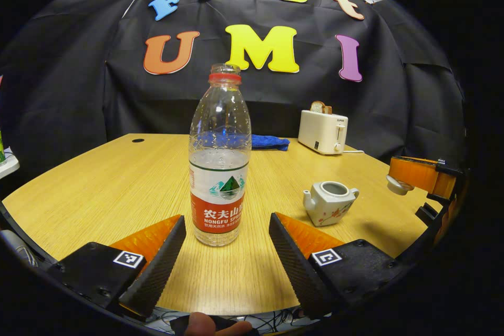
Input: What width must the gripper clear to close on the bottle at (219, 142)?
Output: around 2.1 inches
